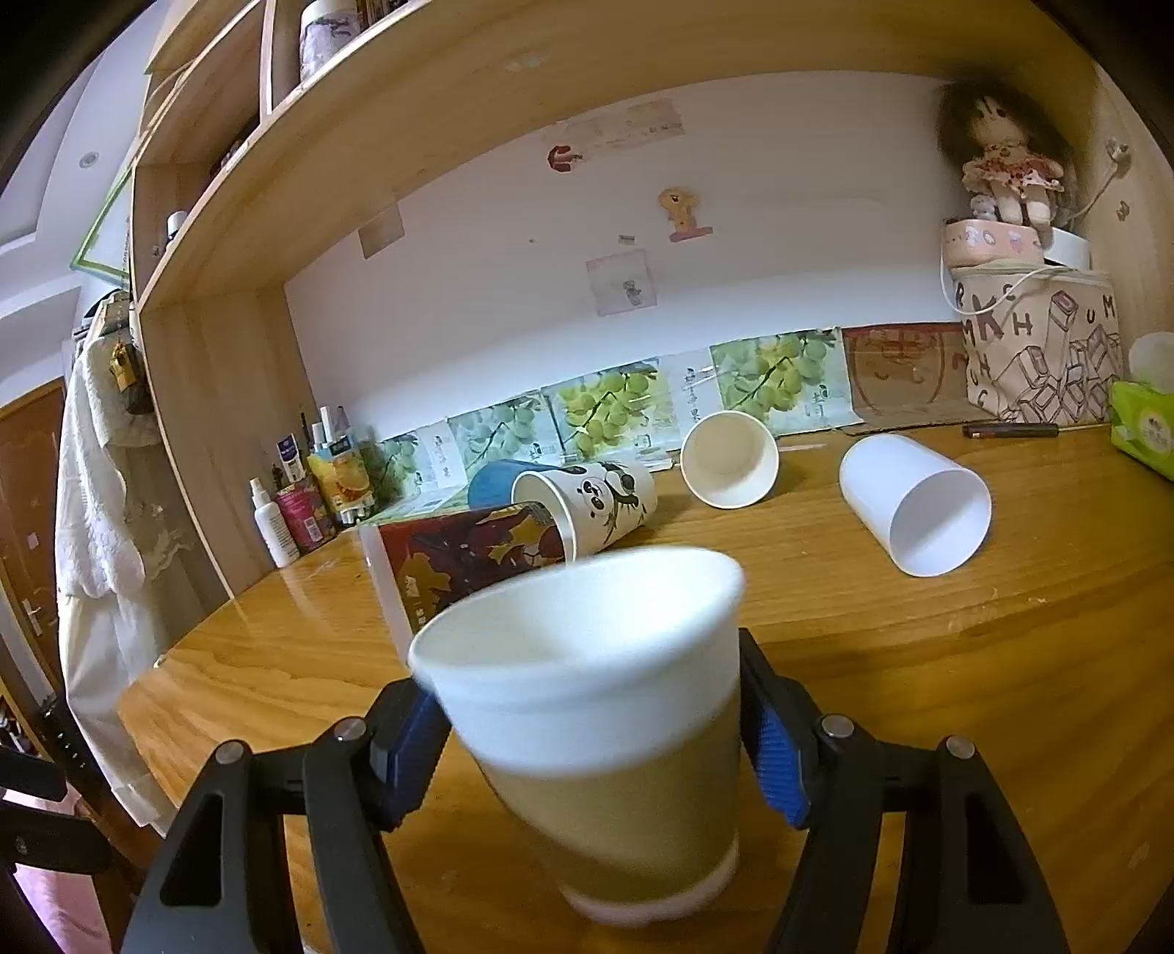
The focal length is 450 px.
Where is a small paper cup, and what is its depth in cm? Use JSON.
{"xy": [596, 501], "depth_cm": 28.2}
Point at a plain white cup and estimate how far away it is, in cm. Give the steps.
Location: (727, 452)
Edges: (717, 412), (741, 507)
Size in pixels = √((741 − 717)² + (507 − 412)²) = 98 px
True size ≈ 7.1 cm
Depth = focal length × true size ÷ size in pixels = 450 × 7.1 ÷ 98 = 32.6 cm
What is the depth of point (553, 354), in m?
0.52
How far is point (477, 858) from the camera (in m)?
0.12
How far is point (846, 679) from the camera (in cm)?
15.1
